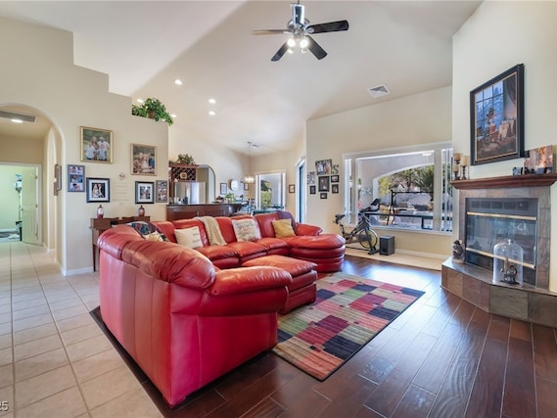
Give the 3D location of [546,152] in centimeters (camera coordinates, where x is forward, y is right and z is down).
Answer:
(279, 269, -57)

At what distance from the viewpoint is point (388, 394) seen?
1.72m

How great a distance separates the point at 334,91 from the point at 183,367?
600 centimetres

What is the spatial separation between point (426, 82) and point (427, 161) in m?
1.54

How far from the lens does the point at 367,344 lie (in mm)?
2308

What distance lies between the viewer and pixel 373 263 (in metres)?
5.06

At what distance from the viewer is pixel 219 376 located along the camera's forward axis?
175cm

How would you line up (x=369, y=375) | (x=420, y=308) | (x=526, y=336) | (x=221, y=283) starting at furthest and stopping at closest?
1. (x=420, y=308)
2. (x=526, y=336)
3. (x=369, y=375)
4. (x=221, y=283)

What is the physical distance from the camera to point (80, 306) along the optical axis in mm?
2992

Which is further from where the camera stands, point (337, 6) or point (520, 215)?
point (337, 6)

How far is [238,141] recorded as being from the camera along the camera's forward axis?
9602 millimetres

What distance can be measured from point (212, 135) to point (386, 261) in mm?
7074

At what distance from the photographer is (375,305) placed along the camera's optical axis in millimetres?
3099

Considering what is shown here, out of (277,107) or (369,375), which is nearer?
(369,375)

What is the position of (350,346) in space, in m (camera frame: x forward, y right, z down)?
(2.26, 0.61, 1.16)

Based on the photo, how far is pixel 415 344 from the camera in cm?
233

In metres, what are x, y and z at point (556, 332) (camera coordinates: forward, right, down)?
(2.60, 2.59, 1.16)

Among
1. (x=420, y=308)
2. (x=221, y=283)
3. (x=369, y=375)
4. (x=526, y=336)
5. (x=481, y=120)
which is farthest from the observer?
(x=481, y=120)

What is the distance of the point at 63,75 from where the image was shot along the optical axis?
4.15m

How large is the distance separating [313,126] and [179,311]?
665 centimetres

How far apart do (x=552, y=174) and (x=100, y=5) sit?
19.2ft

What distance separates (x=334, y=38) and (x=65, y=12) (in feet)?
13.5

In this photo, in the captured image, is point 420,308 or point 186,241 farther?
point 186,241
